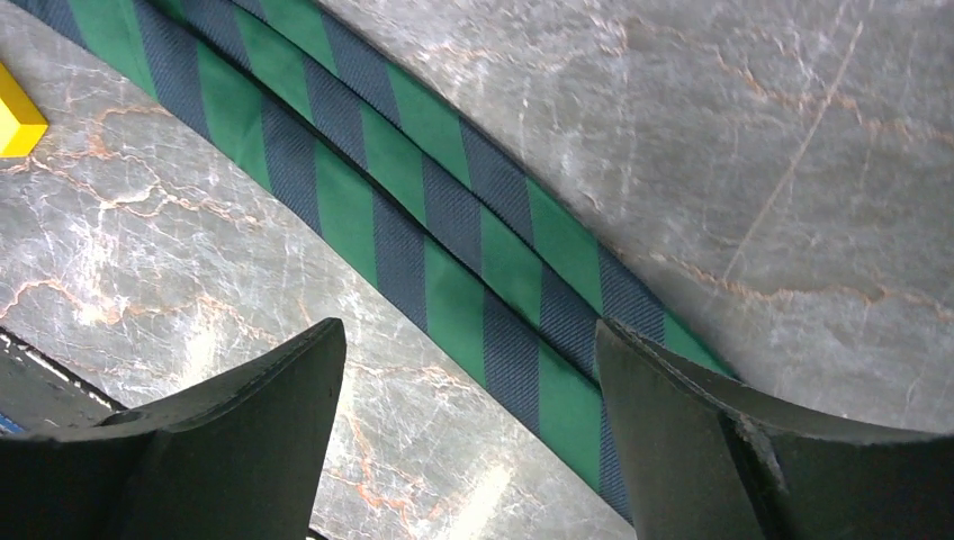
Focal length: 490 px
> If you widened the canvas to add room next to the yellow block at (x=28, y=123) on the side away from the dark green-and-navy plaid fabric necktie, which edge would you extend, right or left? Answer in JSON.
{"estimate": "left"}
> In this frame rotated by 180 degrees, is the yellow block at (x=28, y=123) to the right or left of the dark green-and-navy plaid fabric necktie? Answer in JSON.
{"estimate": "right"}
